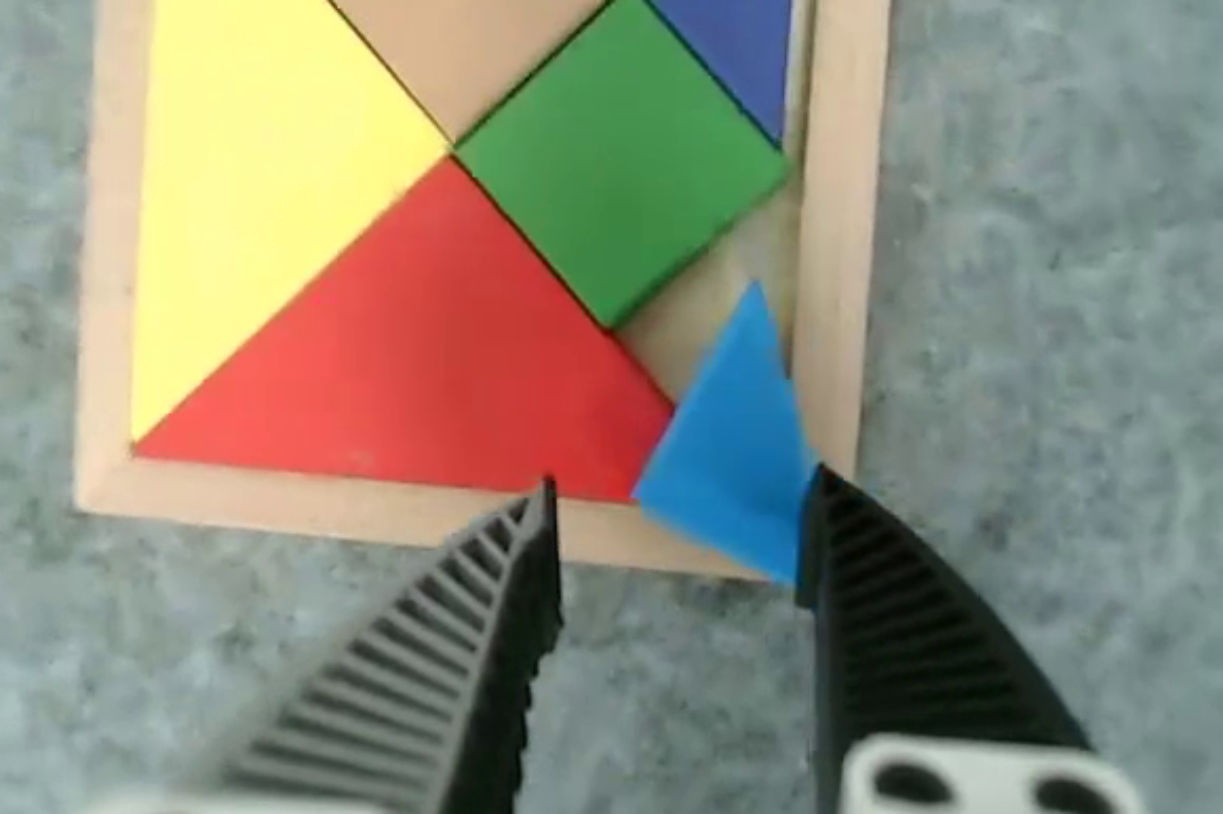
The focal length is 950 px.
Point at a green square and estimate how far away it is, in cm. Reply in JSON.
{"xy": [623, 157], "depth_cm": 15.0}
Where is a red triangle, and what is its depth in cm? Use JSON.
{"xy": [424, 357], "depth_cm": 16.0}
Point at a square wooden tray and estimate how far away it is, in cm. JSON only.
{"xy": [842, 157], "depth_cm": 14.5}
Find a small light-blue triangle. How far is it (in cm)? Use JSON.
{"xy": [728, 441], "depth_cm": 14.7}
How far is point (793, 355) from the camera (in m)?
0.150
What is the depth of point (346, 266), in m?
0.160
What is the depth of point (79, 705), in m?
0.173
